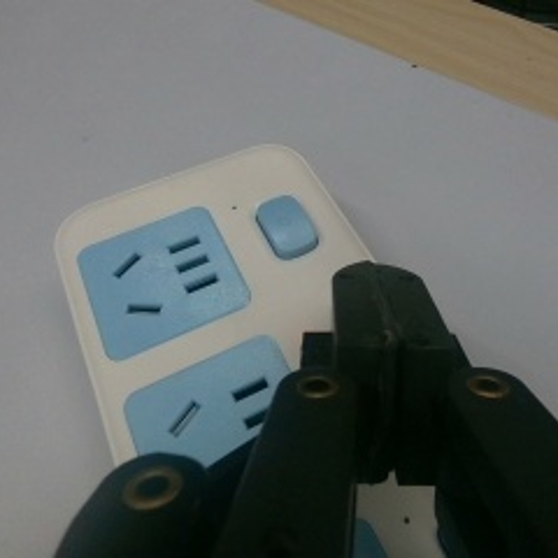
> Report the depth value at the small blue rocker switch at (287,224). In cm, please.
13
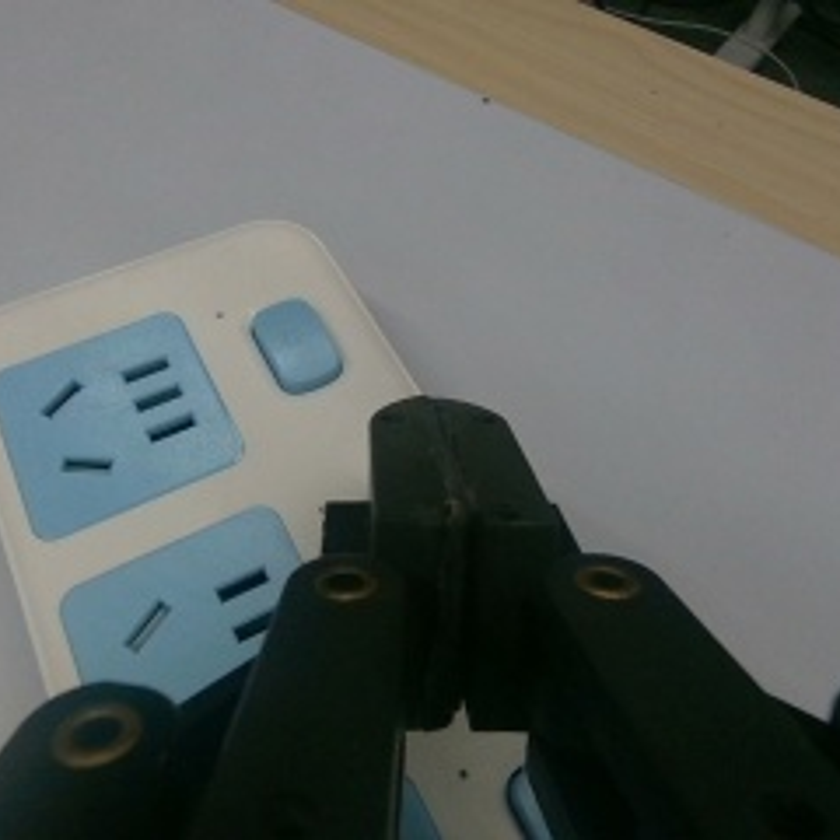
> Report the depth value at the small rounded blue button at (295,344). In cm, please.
13
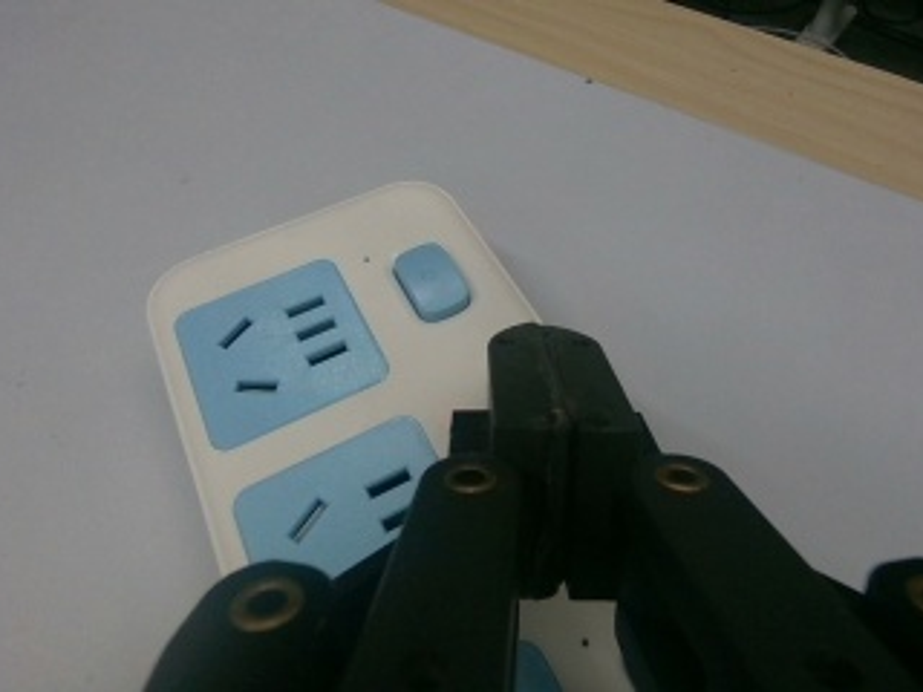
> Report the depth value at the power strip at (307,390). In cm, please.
12
